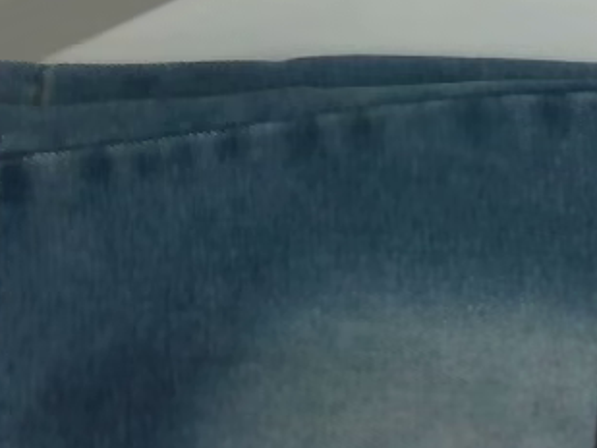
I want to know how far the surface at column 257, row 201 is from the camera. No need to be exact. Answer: about 0.32 m
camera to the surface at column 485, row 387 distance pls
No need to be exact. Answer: about 0.31 m
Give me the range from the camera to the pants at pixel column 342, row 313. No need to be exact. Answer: about 0.31 m
